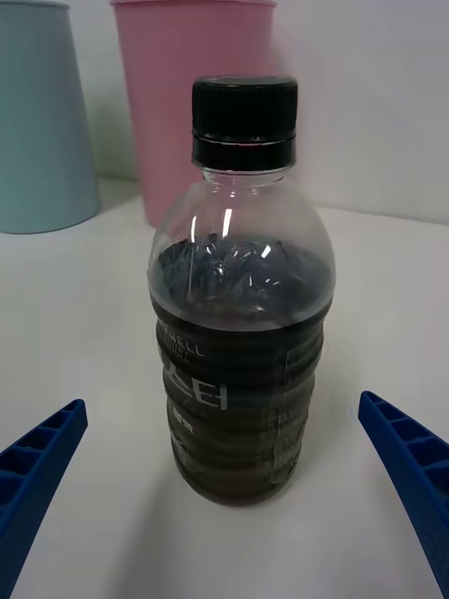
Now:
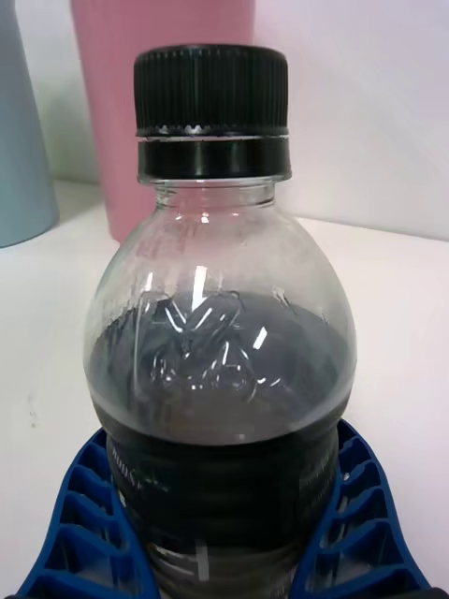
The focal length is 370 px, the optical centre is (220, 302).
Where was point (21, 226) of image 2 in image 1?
[70, 213]
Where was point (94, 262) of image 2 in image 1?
[131, 243]
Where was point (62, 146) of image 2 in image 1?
[105, 147]
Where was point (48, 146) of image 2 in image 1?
[93, 147]
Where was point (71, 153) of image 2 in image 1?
[113, 153]
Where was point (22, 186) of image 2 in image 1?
[73, 178]
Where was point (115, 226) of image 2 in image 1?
[150, 213]
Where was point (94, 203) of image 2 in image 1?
[131, 196]
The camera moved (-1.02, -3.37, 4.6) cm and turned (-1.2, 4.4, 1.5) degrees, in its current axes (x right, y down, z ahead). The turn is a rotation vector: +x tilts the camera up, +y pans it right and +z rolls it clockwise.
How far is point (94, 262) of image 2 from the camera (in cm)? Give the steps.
Same point in image 1: (131, 243)
Lens distortion: small
Corrected for the turn = (131, 243) rotated by (1.2, -4.4, -1.5) degrees = (98, 236)
Disparity in y = 236 - 262 = -26 px
Pixels from centre = 236 - 302 = -66 px
Depth = (focal length × move down - pixels from centre × move ahead) / disparity = (370 × (-3.37) - (-66) × 4.6) / (-26) = (-1246.9 - (-303.6)) / (-26) = -943.3 / (-26) = 36.3 cm
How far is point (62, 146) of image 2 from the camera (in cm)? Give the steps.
Same point in image 1: (105, 147)
Lens distortion: small
Corrected for the turn = (105, 147) rotated by (1.2, -4.4, -1.5) degrees = (67, 137)
Disparity in y = 137 - 146 = -9 px, too small to triangulate
Estimated depth ≈ 52.0 cm
